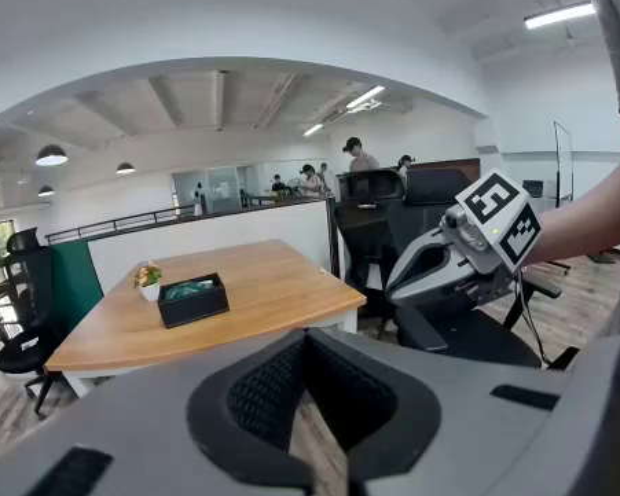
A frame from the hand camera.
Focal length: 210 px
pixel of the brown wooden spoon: Not in view.
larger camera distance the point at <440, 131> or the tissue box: The point at <440, 131>.
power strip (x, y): No power strip visible.
